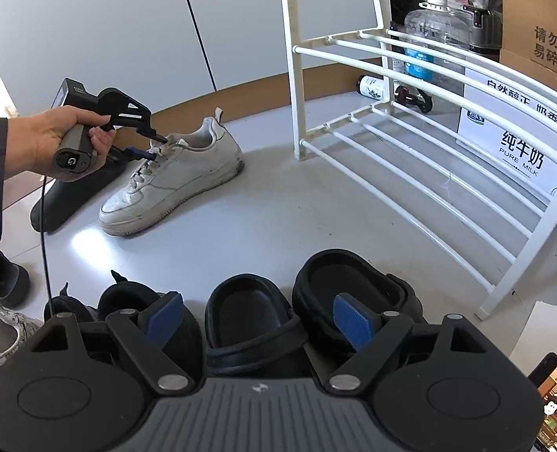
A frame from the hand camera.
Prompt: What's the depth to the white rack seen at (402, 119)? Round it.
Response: 59 cm

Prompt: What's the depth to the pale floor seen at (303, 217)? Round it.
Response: 45 cm

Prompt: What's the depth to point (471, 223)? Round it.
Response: 35 cm

